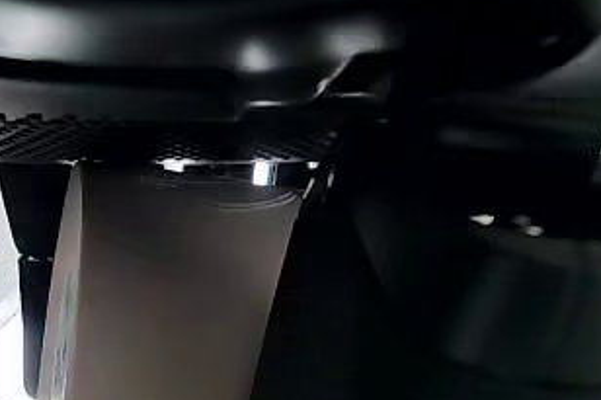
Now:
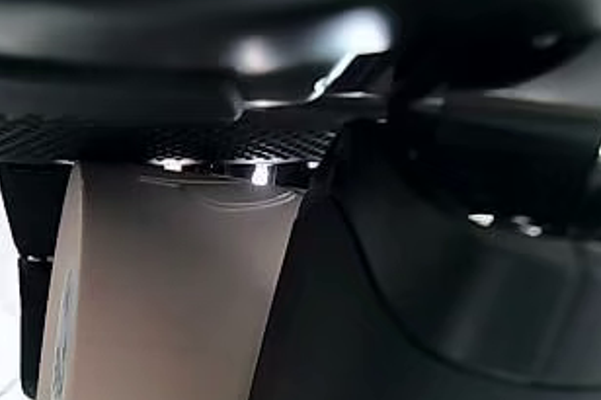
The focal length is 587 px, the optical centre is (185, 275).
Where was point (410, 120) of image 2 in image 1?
on the gripper
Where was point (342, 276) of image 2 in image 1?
on the gripper
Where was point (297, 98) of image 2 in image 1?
on the gripper
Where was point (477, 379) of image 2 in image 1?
on the gripper
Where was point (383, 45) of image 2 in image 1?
on the gripper
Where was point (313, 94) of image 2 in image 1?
on the gripper
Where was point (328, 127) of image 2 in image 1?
on the gripper
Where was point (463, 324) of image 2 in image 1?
on the gripper
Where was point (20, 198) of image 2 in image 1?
on the gripper
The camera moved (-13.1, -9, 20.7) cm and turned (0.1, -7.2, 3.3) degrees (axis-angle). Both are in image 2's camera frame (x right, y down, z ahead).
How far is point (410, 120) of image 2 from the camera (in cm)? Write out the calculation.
Same point in image 1: it moves with the camera, so can't triangulate
Depth ≈ 5.7 cm
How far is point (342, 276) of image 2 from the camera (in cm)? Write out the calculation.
Same point in image 1: it moves with the camera, so can't triangulate
Depth ≈ 6.1 cm
